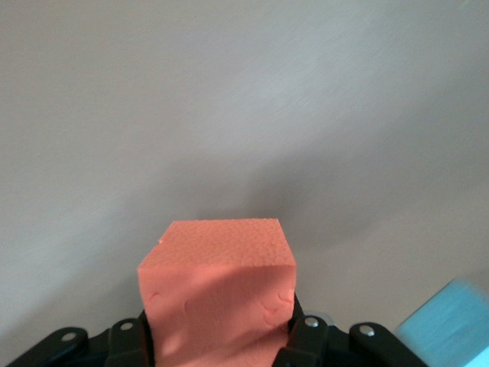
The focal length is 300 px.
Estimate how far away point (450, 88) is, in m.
0.213
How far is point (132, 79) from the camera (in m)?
0.219
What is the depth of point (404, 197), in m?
0.226
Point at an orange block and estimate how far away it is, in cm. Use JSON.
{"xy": [218, 278], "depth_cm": 10.8}
